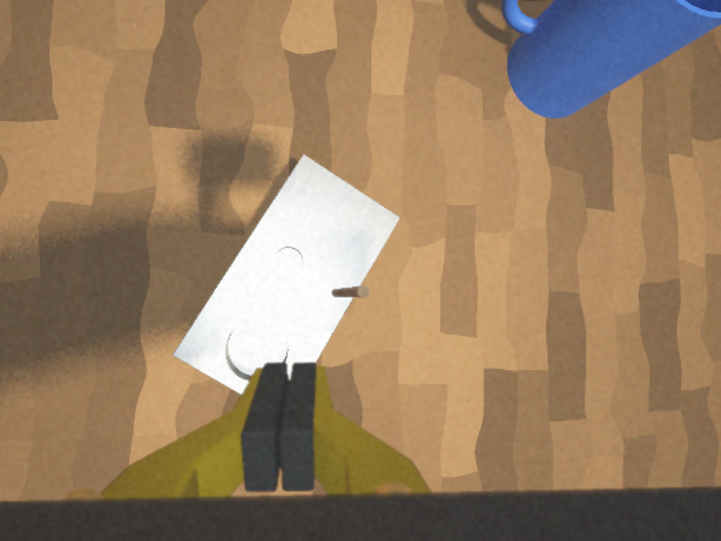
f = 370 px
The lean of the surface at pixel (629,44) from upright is 0°.
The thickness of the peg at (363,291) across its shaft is 5 mm.
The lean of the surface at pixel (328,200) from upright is 90°.
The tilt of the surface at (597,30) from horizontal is 90°.
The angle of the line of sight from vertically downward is 14°.
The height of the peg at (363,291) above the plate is 59 mm.
